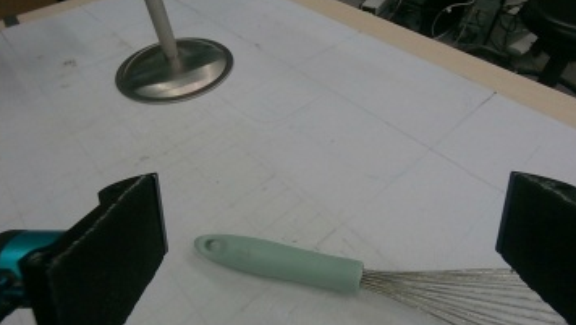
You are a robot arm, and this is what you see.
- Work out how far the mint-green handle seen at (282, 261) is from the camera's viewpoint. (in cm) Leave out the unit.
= 24.3
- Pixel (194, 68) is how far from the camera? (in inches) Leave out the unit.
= 17.3
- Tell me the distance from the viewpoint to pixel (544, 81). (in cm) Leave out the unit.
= 104.7
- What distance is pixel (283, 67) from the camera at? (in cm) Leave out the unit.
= 44.4
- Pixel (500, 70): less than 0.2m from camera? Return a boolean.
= false
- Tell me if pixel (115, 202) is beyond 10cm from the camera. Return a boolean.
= false
